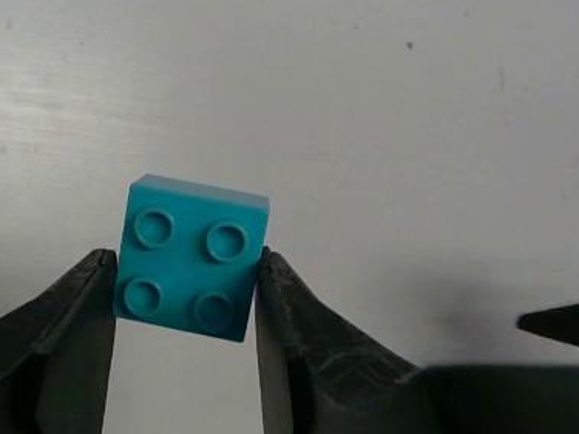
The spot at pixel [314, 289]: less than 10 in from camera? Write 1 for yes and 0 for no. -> 0
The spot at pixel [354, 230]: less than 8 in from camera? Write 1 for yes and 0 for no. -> 0
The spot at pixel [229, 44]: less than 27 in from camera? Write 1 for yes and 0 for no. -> 1
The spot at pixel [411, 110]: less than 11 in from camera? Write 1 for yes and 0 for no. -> 0
